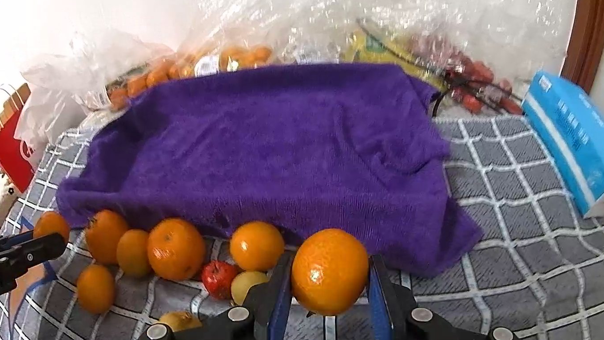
> From the camera's view, does putting your hand on the right side of the small red fruit at (219, 279) and pushing move the small red fruit at (219, 279) toward the glossy orange at (330, 271)?
No.
> Which side of the small red fruit at (219, 279), left or right as the camera sees it, would you poke so that it slides closer to the glossy orange at (330, 271)?
Left.
> If this photo were converted to a disparity image with closer points shown lighter, which would be lighter, the glossy orange at (330, 271) or the small red fruit at (219, 279)?
The glossy orange.
